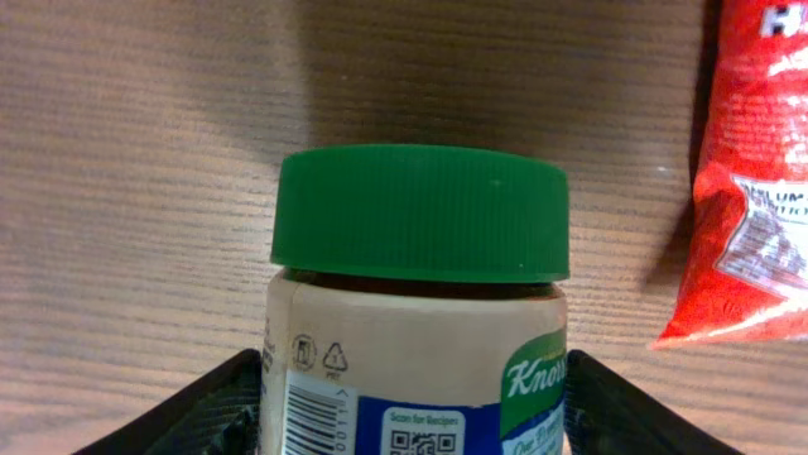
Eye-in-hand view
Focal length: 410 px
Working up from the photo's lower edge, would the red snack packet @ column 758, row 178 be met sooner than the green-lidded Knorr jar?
No
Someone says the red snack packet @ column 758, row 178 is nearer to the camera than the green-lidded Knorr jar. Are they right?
No
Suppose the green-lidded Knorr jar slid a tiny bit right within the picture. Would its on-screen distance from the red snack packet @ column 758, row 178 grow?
No
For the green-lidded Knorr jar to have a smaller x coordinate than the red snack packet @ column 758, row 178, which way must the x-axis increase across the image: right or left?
Right
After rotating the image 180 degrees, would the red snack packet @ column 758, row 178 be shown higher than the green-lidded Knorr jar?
No
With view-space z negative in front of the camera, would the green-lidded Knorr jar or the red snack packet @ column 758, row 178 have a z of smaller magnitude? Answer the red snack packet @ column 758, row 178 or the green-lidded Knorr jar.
The green-lidded Knorr jar
